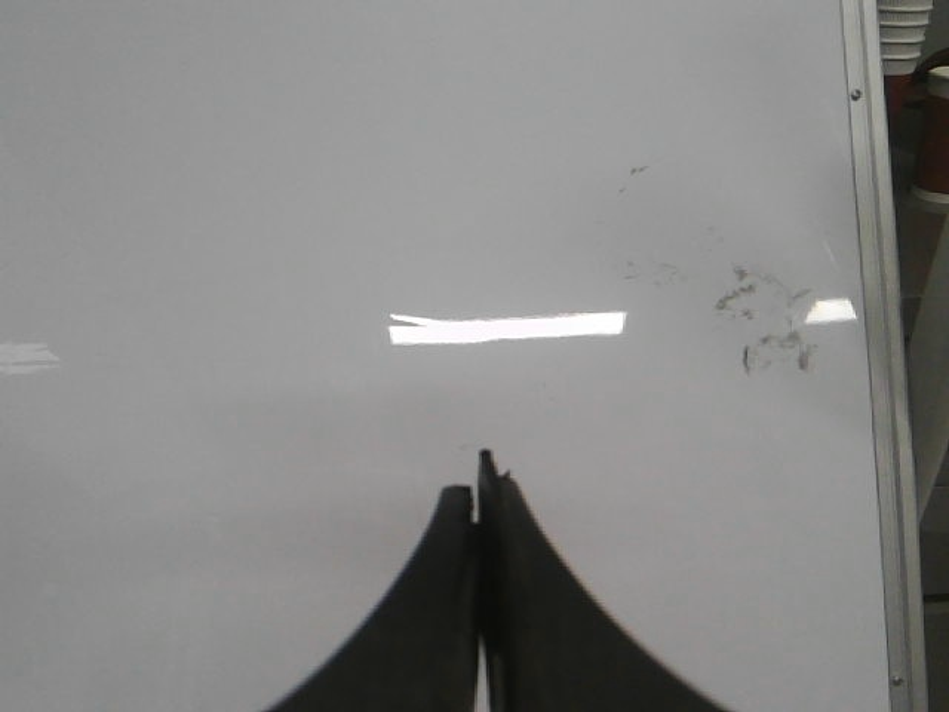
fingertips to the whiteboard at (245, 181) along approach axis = 30.9 cm.
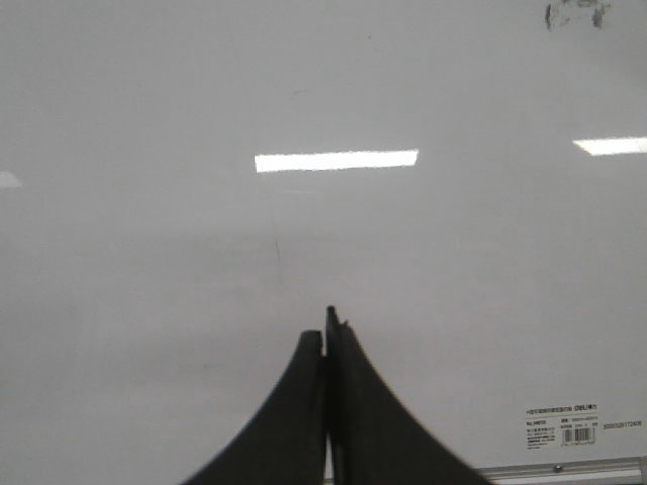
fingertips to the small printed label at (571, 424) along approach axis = 17.7 cm.
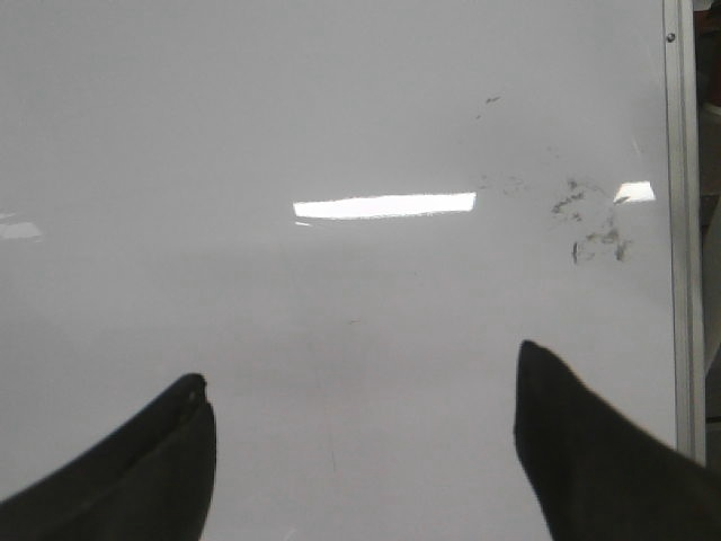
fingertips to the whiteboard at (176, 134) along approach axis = 28.8 cm.
